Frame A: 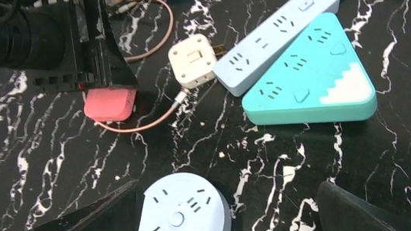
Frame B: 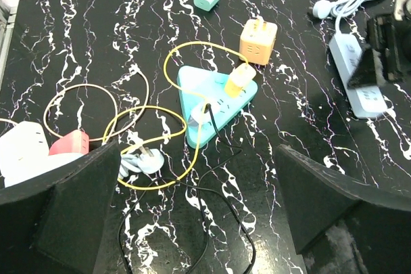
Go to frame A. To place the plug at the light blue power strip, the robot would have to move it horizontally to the right in the image.
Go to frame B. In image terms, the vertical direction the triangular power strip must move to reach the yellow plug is up.
